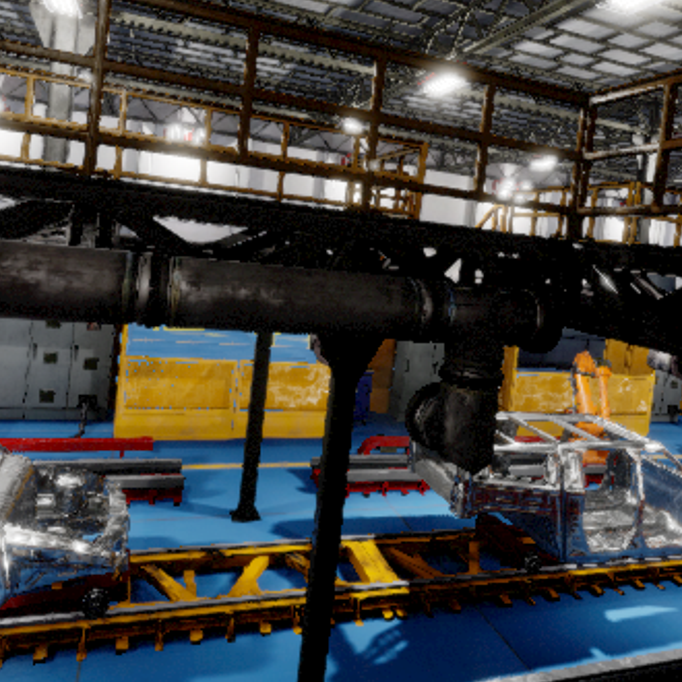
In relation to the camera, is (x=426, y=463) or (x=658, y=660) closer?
(x=658, y=660)

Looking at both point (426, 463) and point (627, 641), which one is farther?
point (426, 463)

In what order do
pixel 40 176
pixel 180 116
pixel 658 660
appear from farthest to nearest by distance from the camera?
pixel 180 116
pixel 658 660
pixel 40 176

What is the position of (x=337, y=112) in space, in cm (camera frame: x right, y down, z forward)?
(-1, -179, 506)

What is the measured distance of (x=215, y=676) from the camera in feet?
20.9

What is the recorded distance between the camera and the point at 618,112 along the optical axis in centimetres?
1950

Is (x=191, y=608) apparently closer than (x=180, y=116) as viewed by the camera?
Yes

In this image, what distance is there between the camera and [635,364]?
16301mm

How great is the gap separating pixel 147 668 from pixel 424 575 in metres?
3.17

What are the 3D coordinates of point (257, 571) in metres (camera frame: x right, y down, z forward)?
(-0.88, 2.53, 7.87)

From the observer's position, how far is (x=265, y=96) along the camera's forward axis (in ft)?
16.1

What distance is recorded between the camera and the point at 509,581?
7.85m

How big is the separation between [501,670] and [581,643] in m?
1.12

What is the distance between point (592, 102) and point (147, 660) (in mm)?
6445

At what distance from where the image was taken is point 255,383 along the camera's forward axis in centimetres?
929

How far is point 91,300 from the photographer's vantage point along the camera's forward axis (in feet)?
14.3

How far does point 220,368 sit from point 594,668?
851 cm

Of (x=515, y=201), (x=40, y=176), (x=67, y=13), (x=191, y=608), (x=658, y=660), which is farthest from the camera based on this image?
(x=67, y=13)

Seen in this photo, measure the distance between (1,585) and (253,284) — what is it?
363cm

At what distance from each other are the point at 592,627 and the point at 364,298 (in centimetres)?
507

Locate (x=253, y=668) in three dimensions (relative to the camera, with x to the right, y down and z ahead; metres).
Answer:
(-0.74, 2.94, 6.48)

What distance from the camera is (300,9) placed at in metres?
14.8

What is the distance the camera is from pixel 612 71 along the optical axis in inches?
629
